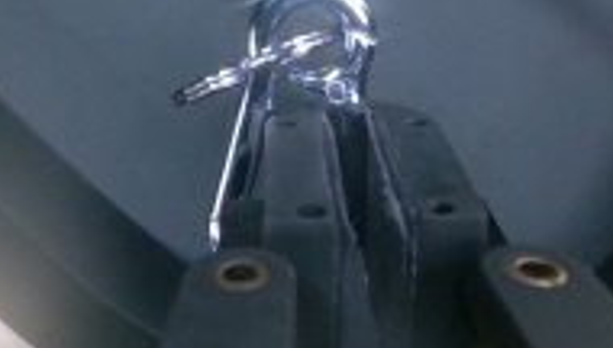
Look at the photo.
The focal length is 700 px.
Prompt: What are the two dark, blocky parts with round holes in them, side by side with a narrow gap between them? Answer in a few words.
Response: the gripper's fingers

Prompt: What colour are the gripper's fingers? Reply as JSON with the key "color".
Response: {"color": "black"}

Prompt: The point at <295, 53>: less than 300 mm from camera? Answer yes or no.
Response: yes

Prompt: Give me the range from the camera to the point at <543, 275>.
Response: 76 mm

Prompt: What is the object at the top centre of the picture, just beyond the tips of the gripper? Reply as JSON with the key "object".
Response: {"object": "metal clasp"}

